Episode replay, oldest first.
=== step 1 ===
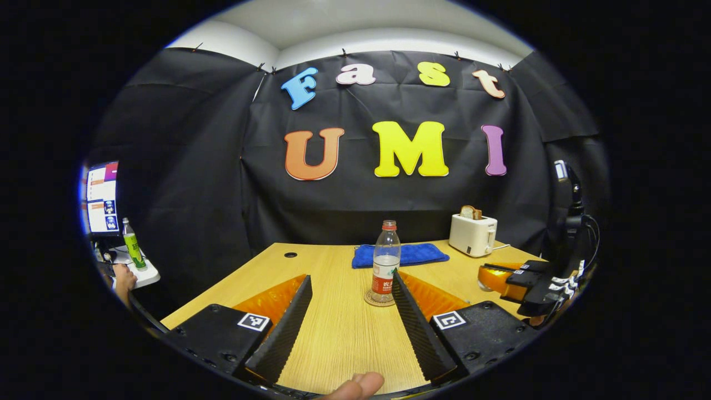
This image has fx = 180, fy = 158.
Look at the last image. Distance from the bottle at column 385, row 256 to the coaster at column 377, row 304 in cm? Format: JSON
{"value_cm": 13.2}
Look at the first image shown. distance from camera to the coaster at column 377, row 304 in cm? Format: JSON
{"value_cm": 33.5}
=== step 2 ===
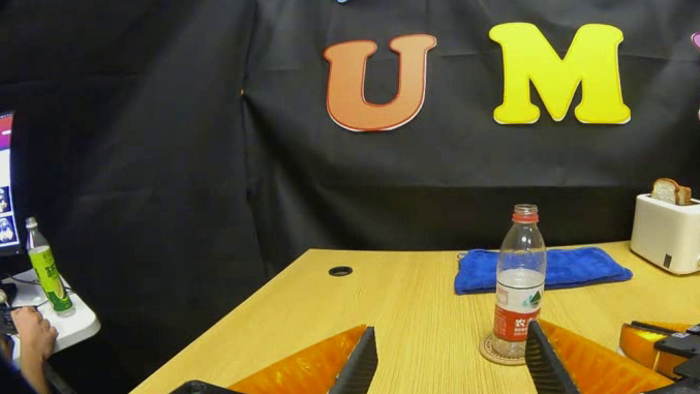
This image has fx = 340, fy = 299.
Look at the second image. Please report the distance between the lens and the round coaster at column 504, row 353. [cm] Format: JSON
{"value_cm": 32.9}
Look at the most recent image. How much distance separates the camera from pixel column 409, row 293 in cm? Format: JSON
{"value_cm": 56.0}
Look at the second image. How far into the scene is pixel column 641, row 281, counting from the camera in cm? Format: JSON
{"value_cm": 40.2}
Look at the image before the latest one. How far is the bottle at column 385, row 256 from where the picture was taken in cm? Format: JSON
{"value_cm": 34.2}
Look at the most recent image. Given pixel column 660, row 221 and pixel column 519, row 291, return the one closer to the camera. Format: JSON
{"value": "pixel column 519, row 291"}
